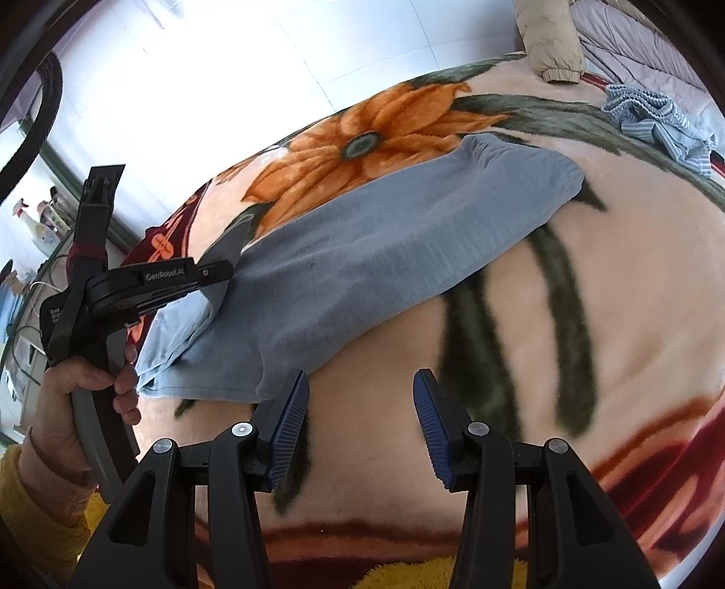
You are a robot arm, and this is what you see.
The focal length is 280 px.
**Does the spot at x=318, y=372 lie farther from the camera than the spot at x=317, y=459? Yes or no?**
yes

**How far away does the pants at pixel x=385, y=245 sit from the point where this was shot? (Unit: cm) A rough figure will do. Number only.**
19

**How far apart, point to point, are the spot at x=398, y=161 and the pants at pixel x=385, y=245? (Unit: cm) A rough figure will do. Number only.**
24

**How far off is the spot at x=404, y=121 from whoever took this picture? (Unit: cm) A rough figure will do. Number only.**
42

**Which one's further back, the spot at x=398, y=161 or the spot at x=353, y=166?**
spot at x=353, y=166

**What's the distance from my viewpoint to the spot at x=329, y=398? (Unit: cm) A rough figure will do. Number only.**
19

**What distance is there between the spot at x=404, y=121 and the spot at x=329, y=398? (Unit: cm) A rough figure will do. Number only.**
47

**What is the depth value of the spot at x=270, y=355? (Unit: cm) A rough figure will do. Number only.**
20

